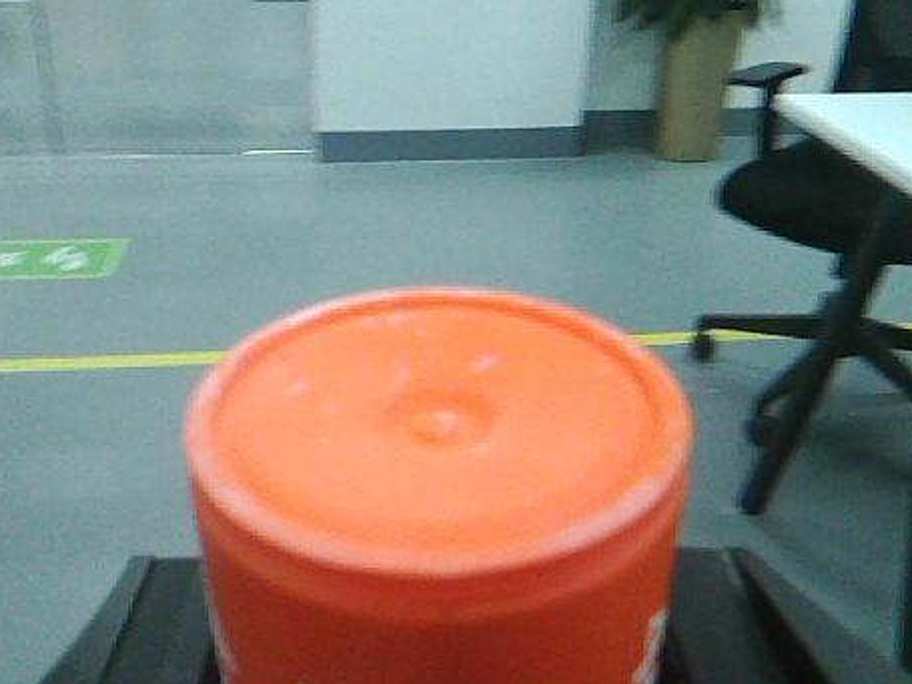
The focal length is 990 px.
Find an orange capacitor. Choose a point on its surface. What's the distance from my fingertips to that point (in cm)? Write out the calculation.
Where the fingertips would meet: at (428, 595), depth ≈ 12.0 cm
Orange capacitor: at (437, 472), depth ≈ 8.0 cm
Ahead = object depth - fingertip depth = 8.0 - 12.0 = -4.0 cm
Right of the fingertips ≈ 0.1 cm
Down from the fingertips ≈ -2.0 cm
Distance = √(ahead² + right² + down²) = √((-4.0)² + 0.1² + (-2.0)²) = 4.5 cm
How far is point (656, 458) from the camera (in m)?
0.08
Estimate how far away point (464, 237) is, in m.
2.94
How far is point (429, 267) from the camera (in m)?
2.73
